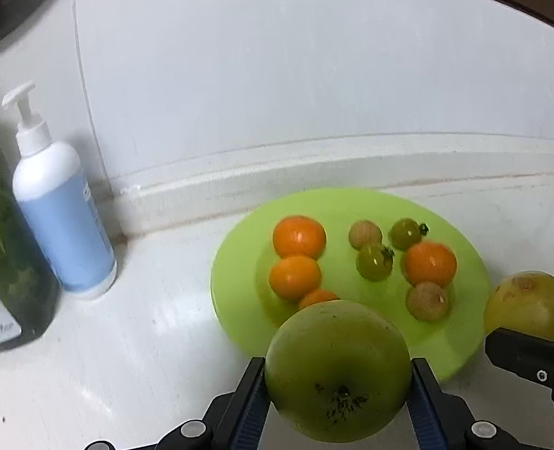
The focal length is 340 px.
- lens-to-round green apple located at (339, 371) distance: 8.9 cm
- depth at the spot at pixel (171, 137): 30.6 cm
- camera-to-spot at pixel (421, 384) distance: 8.9 cm
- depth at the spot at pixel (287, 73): 29.7 cm
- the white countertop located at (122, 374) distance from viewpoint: 21.0 cm
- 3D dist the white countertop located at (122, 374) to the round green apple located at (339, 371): 19.0 cm
